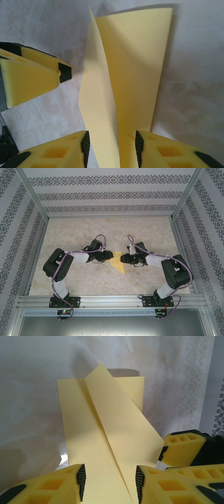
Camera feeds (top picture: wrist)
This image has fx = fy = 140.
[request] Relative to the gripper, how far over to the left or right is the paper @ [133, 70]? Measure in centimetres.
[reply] Around 1.8 centimetres to the right.
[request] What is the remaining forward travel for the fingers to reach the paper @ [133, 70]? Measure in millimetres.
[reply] That'd be 44 millimetres.
